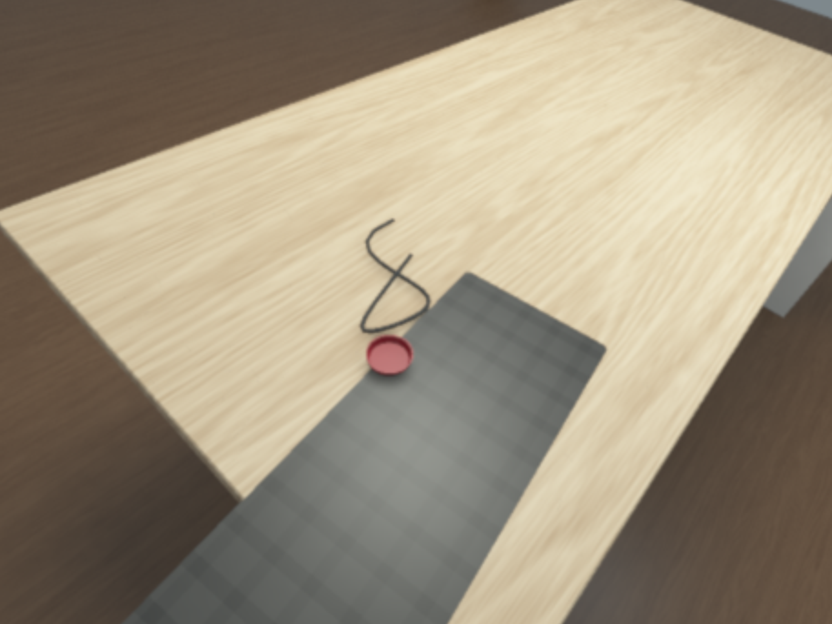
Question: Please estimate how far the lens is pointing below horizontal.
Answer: 49 degrees

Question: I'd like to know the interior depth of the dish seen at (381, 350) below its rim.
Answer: 1 cm

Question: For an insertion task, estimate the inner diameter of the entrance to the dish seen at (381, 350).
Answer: 5 cm

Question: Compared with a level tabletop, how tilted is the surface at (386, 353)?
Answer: 1 degree

